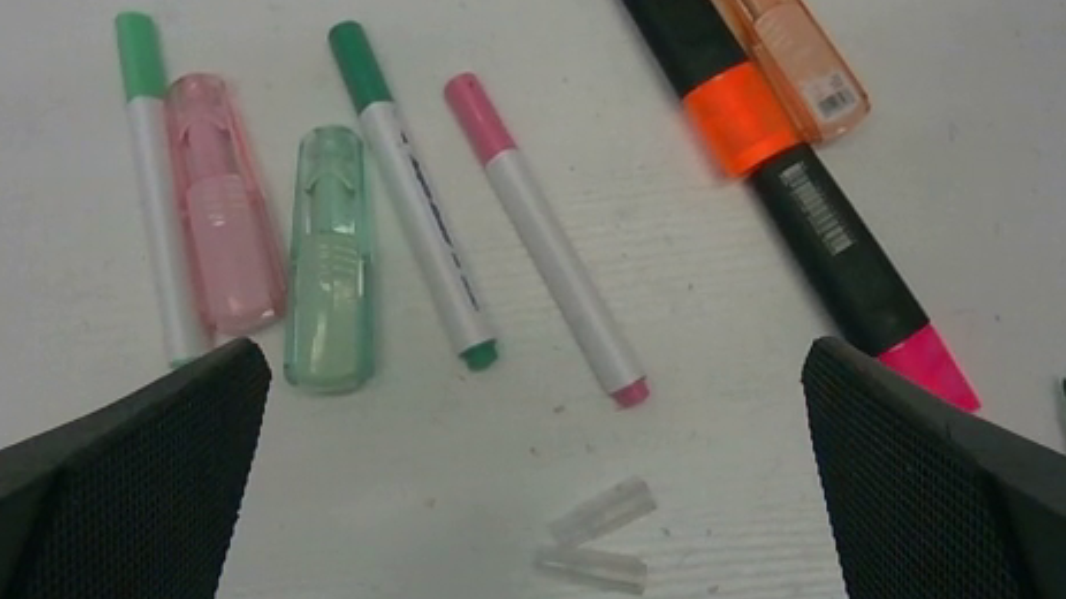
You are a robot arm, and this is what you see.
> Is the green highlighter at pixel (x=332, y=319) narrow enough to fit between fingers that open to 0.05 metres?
Yes
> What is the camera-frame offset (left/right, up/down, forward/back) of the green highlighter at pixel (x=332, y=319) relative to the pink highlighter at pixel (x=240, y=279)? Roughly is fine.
Right by 0.03 metres, down by 0.01 metres and forward by 0.00 metres
